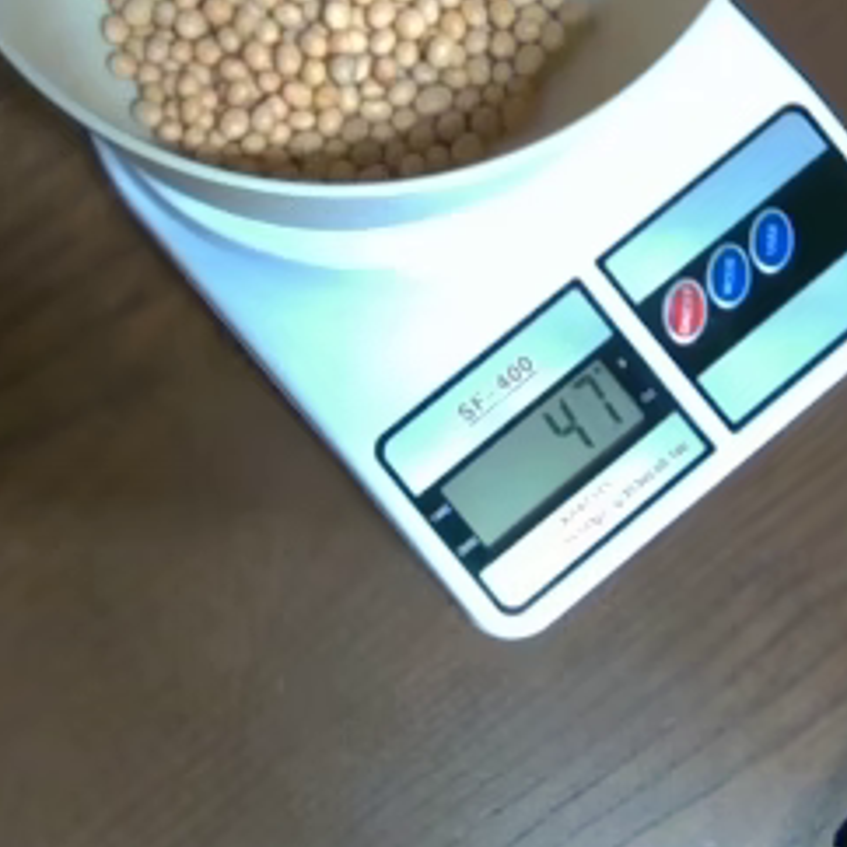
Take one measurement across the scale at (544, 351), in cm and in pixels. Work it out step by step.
True size: about 15.4 cm
Edge pixels: (298, 406), (752, 26)
Apparent size = sqrt((752 - 298)^2 + (406 - 26)^2) = 592 px
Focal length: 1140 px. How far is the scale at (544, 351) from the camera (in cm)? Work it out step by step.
Distance from the camera = focal length * true size / apparent size = 1140 * 15.4 / 592 = 29.7 cm
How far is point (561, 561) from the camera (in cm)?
28.4
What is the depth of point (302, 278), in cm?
28.8
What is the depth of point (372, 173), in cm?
27.0
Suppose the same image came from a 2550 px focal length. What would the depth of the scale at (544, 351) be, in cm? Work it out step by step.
Distance from the camera = focal length * true size / apparent size = 2550 * 15.4 / 592 = 66.3 cm
